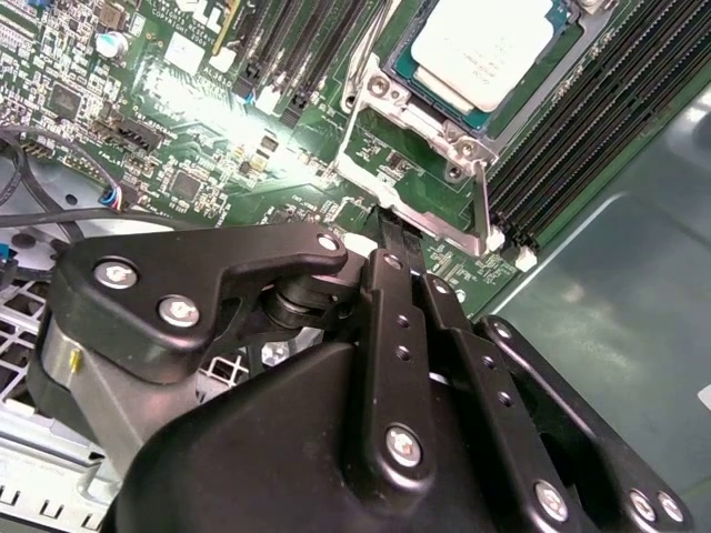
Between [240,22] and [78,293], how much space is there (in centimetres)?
12.3

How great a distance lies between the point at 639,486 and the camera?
8.3 centimetres

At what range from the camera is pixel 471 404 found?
83 mm

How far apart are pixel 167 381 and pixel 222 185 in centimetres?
14.9

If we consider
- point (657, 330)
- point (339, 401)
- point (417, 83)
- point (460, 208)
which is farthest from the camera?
point (460, 208)

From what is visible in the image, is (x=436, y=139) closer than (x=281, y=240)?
No

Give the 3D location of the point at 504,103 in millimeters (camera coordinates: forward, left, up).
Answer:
(180, -62, 66)

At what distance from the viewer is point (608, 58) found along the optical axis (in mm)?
174

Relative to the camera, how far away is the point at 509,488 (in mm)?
66

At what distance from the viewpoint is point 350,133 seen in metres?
0.190

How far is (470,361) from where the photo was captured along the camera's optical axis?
9.2 centimetres

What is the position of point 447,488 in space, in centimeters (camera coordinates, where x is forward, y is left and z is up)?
(6.8, -1.5, -3.5)

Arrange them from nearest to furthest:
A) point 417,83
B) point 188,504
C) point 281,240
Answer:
point 188,504
point 281,240
point 417,83

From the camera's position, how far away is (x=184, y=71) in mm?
179

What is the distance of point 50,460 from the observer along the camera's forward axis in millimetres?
181

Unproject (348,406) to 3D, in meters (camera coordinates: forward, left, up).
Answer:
(0.074, 0.001, -0.024)

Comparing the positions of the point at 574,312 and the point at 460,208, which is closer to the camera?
the point at 574,312

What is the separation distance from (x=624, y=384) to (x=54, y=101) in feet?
0.818

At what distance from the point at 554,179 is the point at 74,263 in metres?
0.192

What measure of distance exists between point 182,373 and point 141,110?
0.513 ft

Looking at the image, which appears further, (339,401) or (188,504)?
(339,401)

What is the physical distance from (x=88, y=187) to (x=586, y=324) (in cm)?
23.9

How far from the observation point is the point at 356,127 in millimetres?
190
